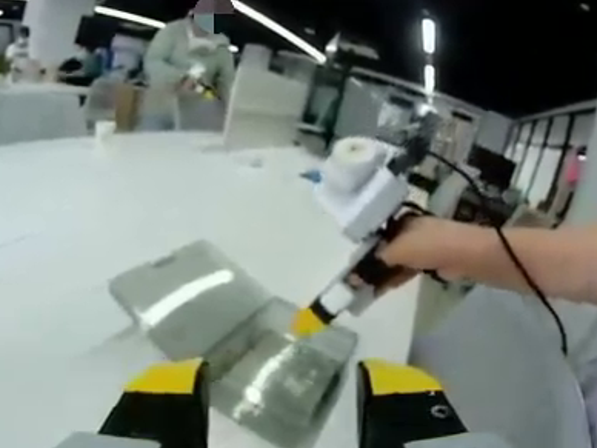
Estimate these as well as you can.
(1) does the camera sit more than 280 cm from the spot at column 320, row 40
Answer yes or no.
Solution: yes
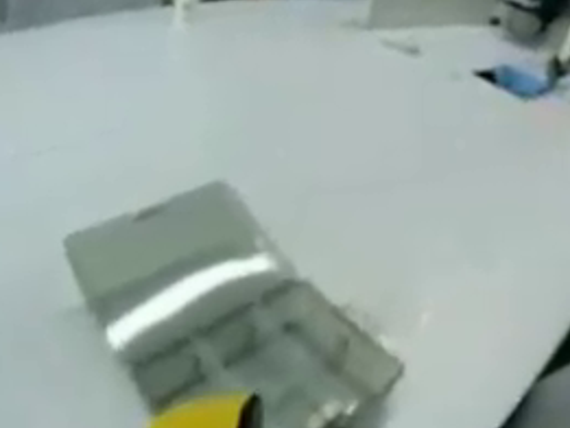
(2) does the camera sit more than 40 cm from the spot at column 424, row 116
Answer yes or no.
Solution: yes
